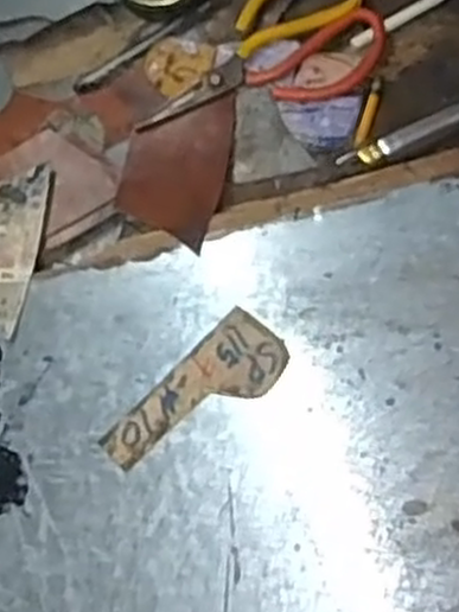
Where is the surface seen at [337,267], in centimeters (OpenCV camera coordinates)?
(7.0, -2.5, 59.4)

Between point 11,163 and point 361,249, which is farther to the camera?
point 11,163

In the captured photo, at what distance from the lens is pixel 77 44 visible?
70.4cm

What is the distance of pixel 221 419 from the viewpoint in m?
0.585

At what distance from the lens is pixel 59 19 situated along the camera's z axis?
69.7 centimetres

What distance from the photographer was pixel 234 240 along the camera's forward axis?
0.612 m

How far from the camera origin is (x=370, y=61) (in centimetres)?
65.1

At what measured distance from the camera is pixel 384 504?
1.810ft

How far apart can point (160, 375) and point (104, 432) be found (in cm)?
5.0

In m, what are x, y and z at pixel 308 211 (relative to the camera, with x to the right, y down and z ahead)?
(0.053, -0.062, 0.610)

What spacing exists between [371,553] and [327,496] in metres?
0.042

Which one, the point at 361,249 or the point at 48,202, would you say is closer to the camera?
the point at 361,249

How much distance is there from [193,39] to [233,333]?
232 millimetres

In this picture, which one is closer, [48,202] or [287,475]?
[287,475]

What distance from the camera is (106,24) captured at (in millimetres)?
701

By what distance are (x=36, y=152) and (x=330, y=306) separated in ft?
0.788

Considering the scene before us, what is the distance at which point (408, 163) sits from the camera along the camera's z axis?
0.603 m

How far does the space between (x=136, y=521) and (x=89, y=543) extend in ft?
0.106

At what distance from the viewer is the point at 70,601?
57.7cm

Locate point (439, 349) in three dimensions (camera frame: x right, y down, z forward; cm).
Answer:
(13.0, 2.7, 56.8)

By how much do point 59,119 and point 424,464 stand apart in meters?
0.357
